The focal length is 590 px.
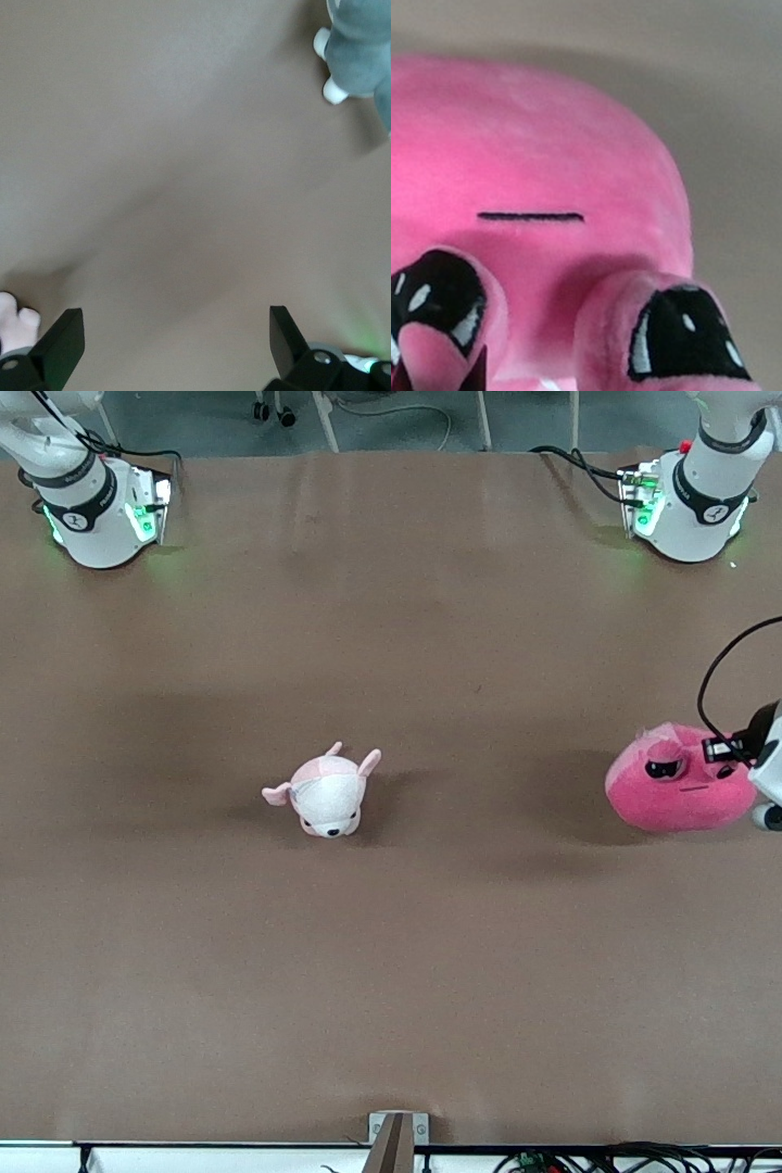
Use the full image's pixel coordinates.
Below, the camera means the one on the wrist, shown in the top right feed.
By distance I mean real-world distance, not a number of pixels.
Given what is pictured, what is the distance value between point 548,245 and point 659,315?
0.160 feet

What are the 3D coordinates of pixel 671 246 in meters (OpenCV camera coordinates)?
(0.031, 0.019, 0.235)

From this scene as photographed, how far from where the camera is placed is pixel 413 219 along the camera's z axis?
9.00 inches

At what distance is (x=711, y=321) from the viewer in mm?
186

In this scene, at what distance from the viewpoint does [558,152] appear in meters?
0.261

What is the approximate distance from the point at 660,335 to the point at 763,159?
0.928 ft

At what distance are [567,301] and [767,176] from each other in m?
0.272

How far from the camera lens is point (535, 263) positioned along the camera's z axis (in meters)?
0.209

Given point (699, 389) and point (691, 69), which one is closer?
point (699, 389)

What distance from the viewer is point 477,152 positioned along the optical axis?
0.252 m

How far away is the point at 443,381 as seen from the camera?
131 mm

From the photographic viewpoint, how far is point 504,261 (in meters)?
0.208

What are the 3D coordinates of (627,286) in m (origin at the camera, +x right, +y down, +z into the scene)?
(0.012, 0.029, 0.195)

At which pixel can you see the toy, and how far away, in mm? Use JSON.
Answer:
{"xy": [461, 168], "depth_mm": 242}

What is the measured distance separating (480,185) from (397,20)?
0.582 feet

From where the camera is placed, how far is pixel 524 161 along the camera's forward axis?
244mm

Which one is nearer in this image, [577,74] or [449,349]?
[449,349]

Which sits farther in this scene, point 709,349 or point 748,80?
point 748,80
